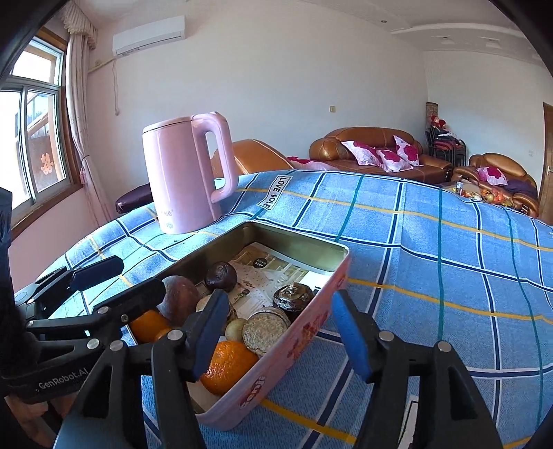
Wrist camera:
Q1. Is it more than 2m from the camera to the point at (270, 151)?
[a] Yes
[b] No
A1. b

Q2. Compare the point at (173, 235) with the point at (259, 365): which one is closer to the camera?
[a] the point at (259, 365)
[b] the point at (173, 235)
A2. a

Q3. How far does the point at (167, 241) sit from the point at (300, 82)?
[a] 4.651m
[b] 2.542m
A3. b

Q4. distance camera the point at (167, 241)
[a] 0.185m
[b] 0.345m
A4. b

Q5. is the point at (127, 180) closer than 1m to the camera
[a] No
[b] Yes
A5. a

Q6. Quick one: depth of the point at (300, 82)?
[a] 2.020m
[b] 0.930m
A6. a

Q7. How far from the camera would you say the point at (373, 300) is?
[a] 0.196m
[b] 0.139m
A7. a

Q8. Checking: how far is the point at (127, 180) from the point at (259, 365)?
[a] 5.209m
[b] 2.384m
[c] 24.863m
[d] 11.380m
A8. b

